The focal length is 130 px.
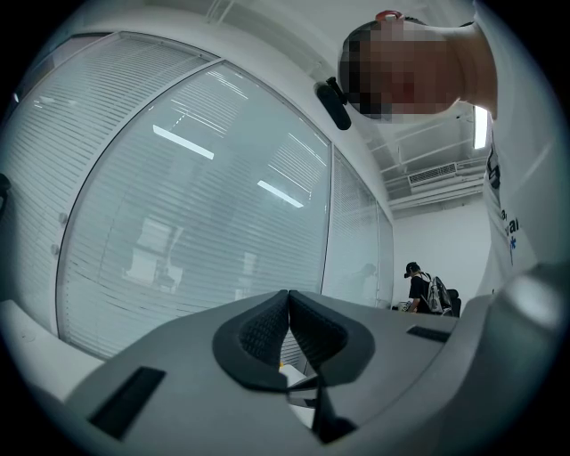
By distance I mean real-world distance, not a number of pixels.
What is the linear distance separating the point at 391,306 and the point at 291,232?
2438mm

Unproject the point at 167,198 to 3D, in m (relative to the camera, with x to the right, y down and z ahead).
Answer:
(-0.352, -0.083, 0.323)

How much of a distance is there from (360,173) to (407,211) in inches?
70.29

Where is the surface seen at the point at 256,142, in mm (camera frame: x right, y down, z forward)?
(-135, -384, 550)

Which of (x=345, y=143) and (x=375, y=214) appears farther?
(x=375, y=214)

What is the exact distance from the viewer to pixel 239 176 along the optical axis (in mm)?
482

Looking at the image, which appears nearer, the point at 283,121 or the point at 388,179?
the point at 283,121

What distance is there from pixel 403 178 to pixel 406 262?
60.90 inches

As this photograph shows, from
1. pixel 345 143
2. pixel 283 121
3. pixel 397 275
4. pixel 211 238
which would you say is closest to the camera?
pixel 211 238

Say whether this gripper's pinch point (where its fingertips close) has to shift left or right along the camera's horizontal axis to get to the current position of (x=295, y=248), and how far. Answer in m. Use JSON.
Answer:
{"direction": "right", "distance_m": 0.036}

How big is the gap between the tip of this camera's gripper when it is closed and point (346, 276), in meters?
0.88

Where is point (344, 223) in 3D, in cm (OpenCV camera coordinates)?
(41.3, -1.3, 90.5)

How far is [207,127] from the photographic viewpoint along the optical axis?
0.41m

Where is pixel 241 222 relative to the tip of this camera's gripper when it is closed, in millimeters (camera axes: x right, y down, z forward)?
(-165, -67, 359)

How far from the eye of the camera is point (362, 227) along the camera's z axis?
1.11m

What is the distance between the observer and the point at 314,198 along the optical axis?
745 millimetres

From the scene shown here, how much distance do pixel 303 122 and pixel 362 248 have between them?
3.606ft

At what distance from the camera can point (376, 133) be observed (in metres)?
1.61

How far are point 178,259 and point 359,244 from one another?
1158 millimetres

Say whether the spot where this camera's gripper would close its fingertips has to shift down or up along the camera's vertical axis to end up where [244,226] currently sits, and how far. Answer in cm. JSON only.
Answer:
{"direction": "up", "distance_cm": 5.1}

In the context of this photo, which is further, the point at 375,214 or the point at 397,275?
the point at 397,275

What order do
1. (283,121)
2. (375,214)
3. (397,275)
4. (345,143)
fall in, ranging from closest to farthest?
(283,121) → (345,143) → (375,214) → (397,275)

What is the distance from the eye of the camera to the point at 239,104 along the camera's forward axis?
1.679ft

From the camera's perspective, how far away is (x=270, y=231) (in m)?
0.54

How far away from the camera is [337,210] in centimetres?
87.6

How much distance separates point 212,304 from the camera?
0.36m

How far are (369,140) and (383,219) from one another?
132.1 centimetres
